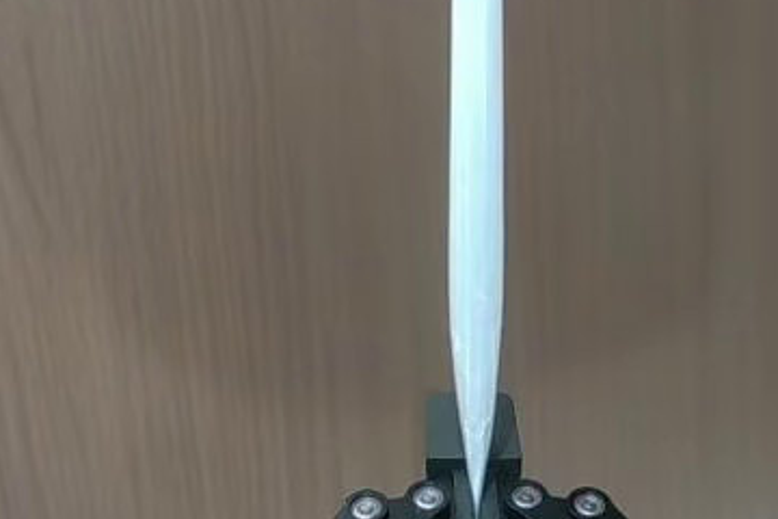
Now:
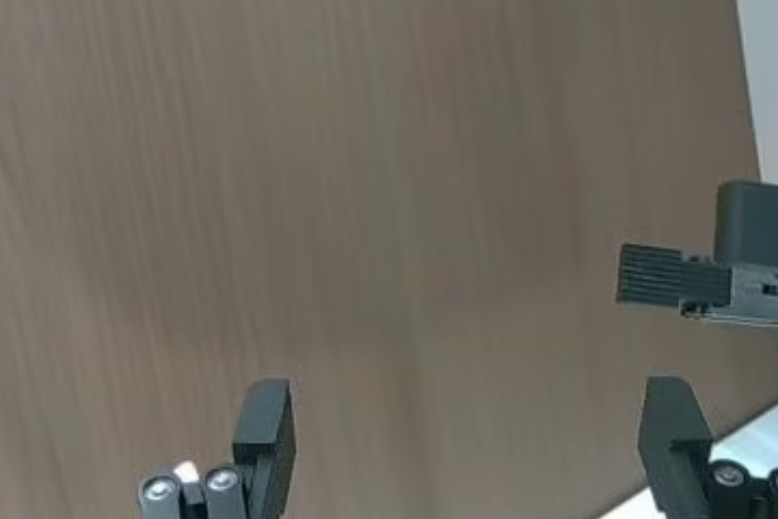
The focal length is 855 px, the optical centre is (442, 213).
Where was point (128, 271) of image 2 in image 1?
[170, 292]
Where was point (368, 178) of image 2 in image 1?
hidden
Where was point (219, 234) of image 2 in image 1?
[293, 246]
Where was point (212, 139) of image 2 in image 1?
[296, 115]
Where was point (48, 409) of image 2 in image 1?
[44, 485]
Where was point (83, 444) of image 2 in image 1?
out of view
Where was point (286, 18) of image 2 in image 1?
out of view
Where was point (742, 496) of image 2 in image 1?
on the gripper
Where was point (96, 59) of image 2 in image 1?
out of view
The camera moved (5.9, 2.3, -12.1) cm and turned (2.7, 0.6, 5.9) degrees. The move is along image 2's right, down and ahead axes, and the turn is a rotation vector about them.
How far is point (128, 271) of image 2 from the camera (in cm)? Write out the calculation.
Same point in image 1: (170, 292)
Lens distortion: small
Corrected for the turn = (170, 292) rotated by (-2.7, -0.6, -5.9) degrees = (170, 361)
Disparity in y = 361 - 271 = 90 px
Pixels from centre = 361 - 213 = 148 px
Depth = (focal length * move down - pixels from centre * move ahead) / disparity = (855 * 2.3 - 148 * (-12.1)) / 90 = (1966.5 - (-1790.8)) / 90 = 3757.3 / 90 = 41.7 cm
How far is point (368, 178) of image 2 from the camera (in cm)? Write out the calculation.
Same point in image 1: hidden, so can't triangulate
Estimated depth ≈ 51.8 cm
